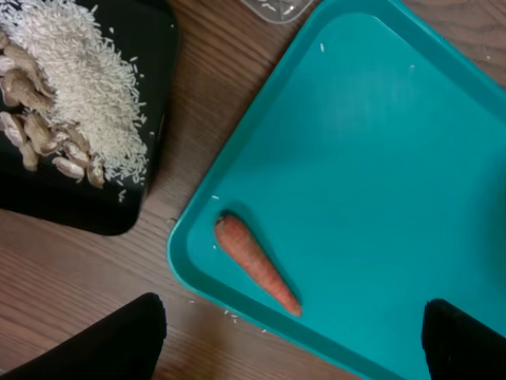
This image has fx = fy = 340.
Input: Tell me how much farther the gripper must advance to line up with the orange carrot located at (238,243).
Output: 17.4 centimeters ahead.
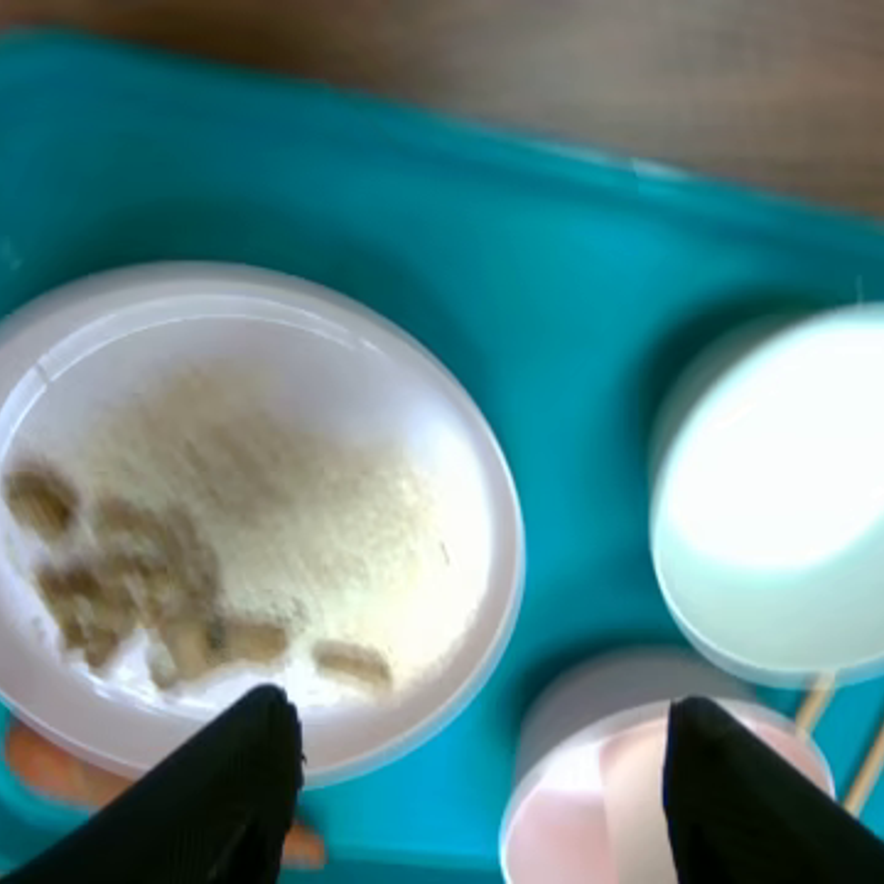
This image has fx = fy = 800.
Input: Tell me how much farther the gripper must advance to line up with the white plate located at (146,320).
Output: 15.4 centimeters ahead.
